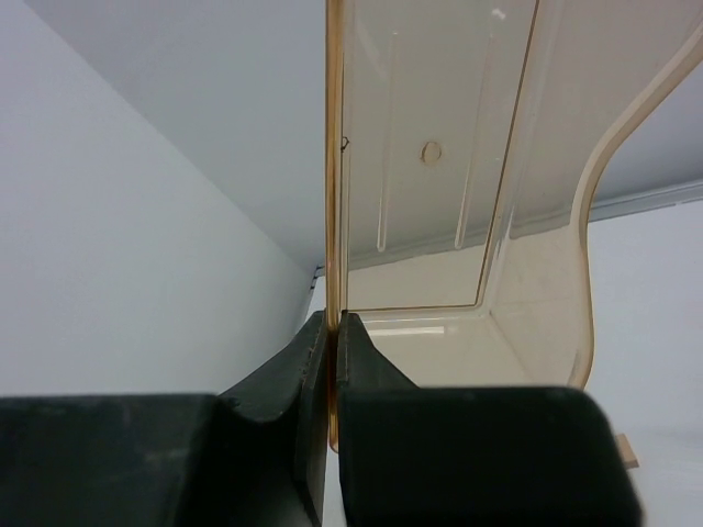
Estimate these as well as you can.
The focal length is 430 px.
**Would you say point column 498, row 306 or point column 253, row 238 is farther from the camera?**
The farther one is point column 253, row 238.

**How far does point column 282, row 80 lie from the point of view of this shot? [millimetres]**
It's 700 mm away.

**If I'm looking through this camera, how far away is point column 194, row 303? [millimetres]**
I'd say 864 mm.

**Which sits in front relative to the camera, point column 81, row 90 or point column 12, row 408?**
That's point column 12, row 408.

**What's the camera's distance to point column 639, row 135? [millimetres]**
Close to 636 mm.

**Let me check the distance from point column 282, row 80 to point column 498, row 306. [millimetres]**
approx 626 mm

**What distance is there between point column 81, row 90 and point column 253, row 238? [millimetres]**
Somewhere around 436 mm.

